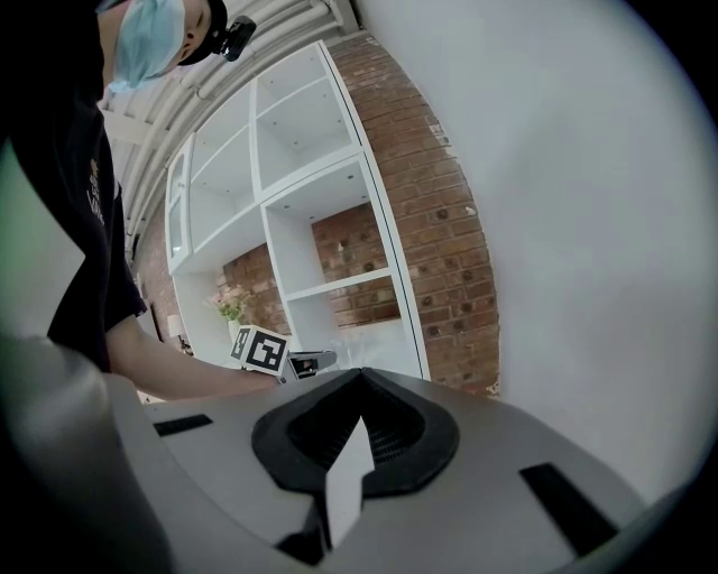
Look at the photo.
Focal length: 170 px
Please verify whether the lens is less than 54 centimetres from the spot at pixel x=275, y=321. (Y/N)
N

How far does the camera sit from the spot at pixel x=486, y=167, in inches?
Depth: 14.3 inches.

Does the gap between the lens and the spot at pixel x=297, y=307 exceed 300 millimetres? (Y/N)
Y

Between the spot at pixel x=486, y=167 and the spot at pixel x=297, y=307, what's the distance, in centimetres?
Around 66.4 centimetres.

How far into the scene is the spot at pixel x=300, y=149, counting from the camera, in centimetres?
The camera is 56.2 centimetres from the spot at pixel x=300, y=149.

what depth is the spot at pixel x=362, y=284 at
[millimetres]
I'd estimate 665 millimetres.

